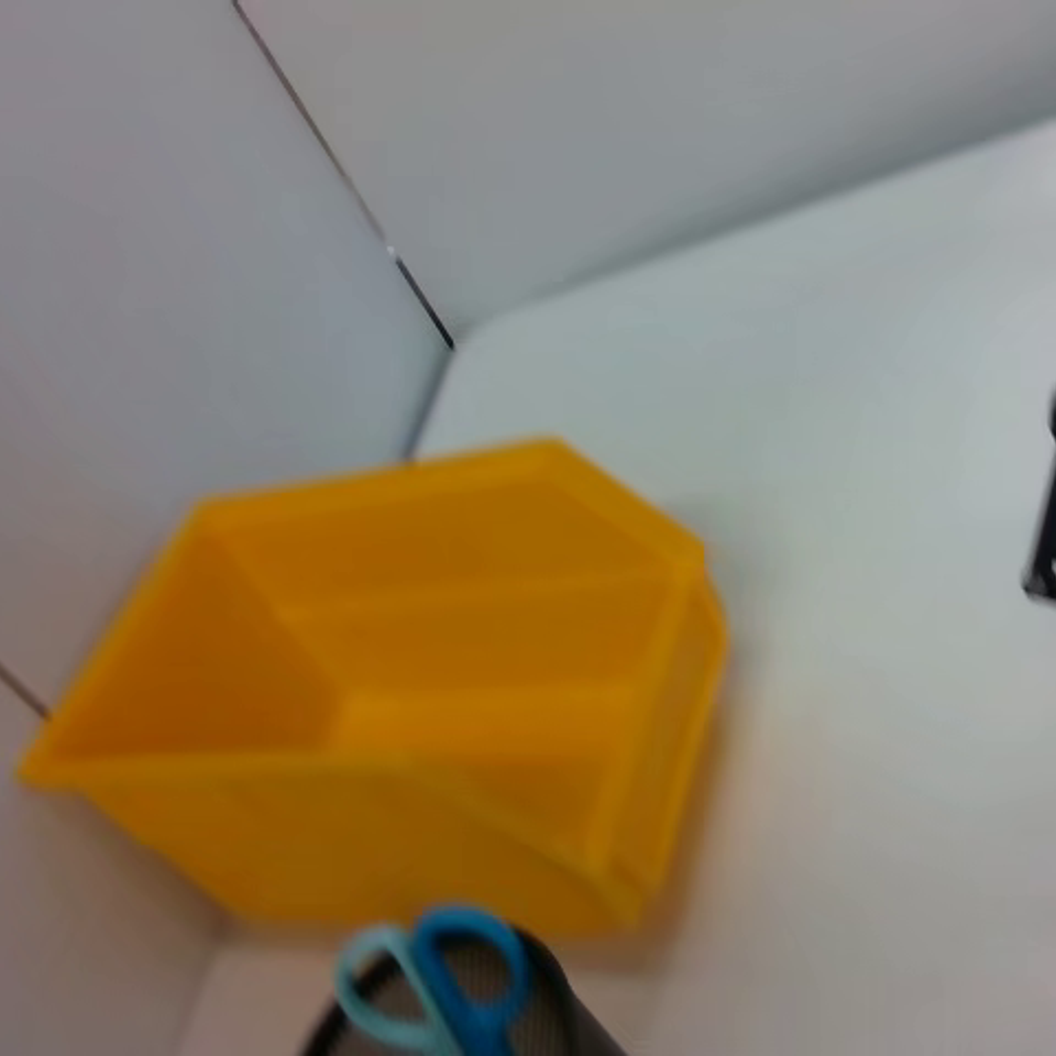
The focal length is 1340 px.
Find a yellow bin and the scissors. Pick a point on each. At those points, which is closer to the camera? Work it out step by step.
Yellow bin: at (399, 691), depth ≈ 60.7 cm
Scissors: at (443, 995), depth ≈ 34.3 cm
Depths: 34.3 < 60.7
Answer: scissors
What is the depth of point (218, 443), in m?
0.630
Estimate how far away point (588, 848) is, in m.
0.409
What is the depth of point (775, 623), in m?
0.534
